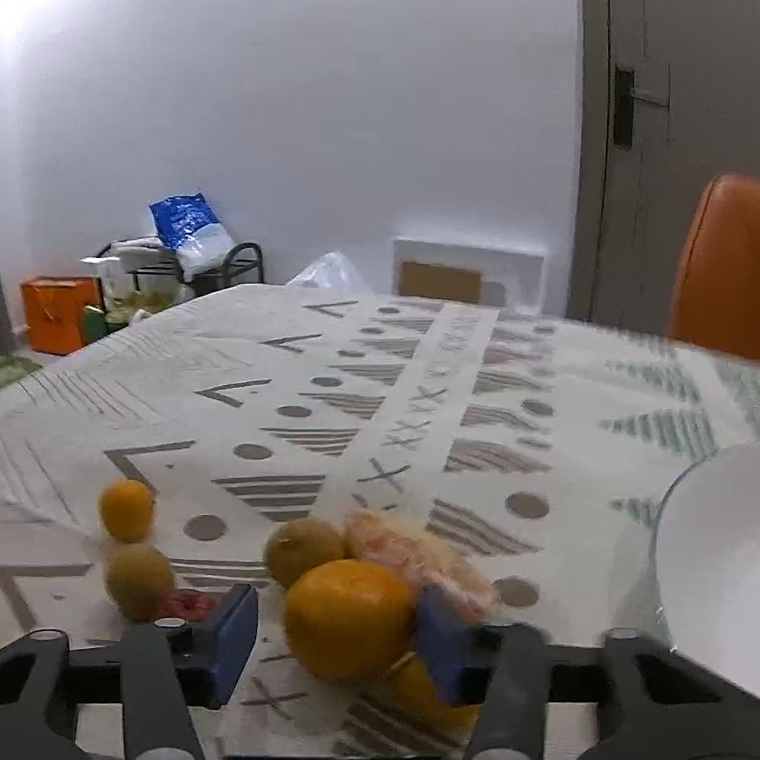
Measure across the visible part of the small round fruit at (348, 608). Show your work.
True size: about 3.5 cm
Edge pixels: (348, 560), (348, 680)
Apparent size = 680 - 560 = 120 px
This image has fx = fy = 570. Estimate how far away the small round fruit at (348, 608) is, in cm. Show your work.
Distance from the camera = focal length * true size / apparent size = 570 * 3.5 / 120 = 16.6 cm
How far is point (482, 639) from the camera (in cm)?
9.7
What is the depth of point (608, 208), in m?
1.33
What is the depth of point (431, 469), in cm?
25.0
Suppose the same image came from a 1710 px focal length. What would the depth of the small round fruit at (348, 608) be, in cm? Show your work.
Distance from the camera = focal length * true size / apparent size = 1710 * 3.5 / 120 = 49.9 cm
